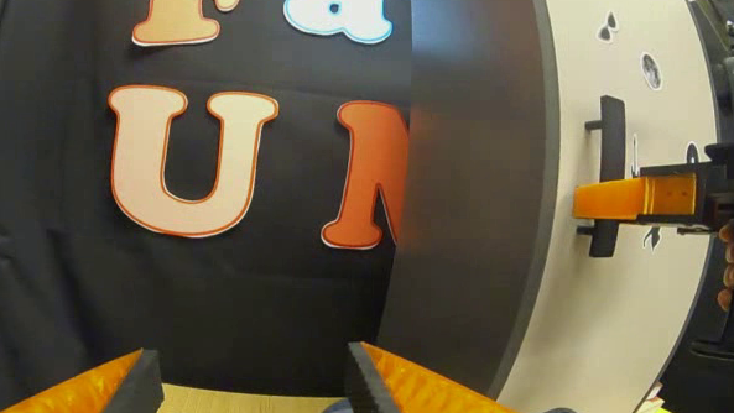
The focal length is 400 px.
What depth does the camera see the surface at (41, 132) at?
563mm

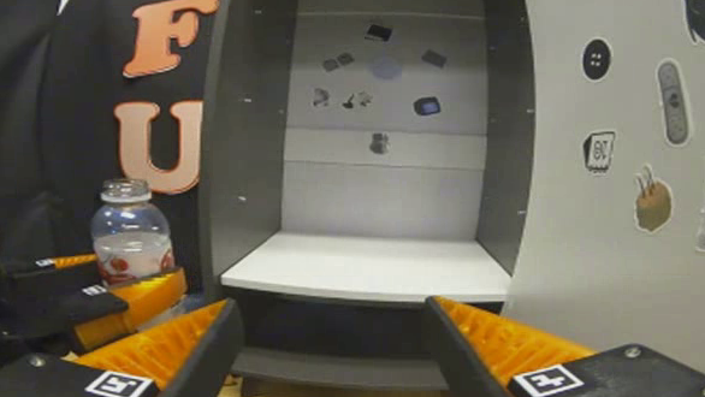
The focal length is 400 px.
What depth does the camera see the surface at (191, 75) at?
967mm

